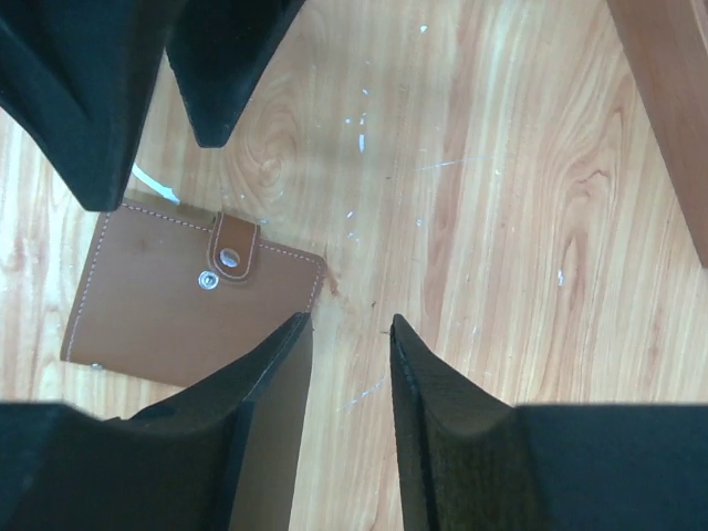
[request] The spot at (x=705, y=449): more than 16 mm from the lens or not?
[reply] Yes
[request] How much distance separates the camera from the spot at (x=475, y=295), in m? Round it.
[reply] That's 0.28 m.
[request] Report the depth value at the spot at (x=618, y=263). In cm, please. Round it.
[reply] The camera is 31 cm from the spot at (x=618, y=263).
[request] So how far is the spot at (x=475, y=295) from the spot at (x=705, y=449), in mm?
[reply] That's roughly 256 mm.
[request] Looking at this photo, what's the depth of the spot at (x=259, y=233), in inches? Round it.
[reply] Approximately 9 in.
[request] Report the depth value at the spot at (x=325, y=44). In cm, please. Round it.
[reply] I'd say 24 cm.
